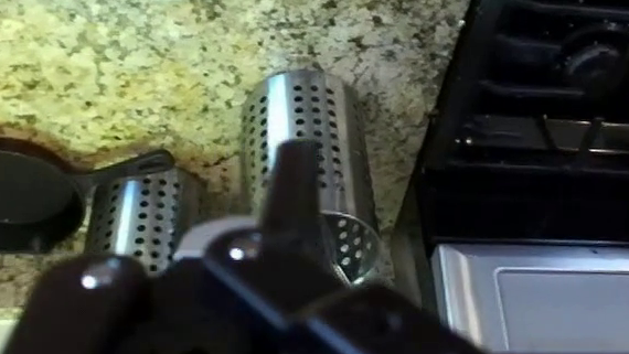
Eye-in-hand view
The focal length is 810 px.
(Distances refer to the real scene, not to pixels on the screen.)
* **the spot at pixel (288, 242) → the spot at pixel (39, 107) length:** 73.2cm
* **the spot at pixel (519, 248) depth (from camera):** 82.9cm
* **the spot at pixel (288, 242) camera range:** 12.2cm
* **estimated 3D distance, the spot at pixel (519, 248) to the spot at pixel (412, 239):** 11.6cm
* **the spot at pixel (117, 11) or the spot at pixel (312, 189) farther away:** The spot at pixel (117, 11)
* **viewer distance to the spot at pixel (39, 107):** 80.3cm
* **the spot at pixel (151, 31) camera range:** 74.7cm
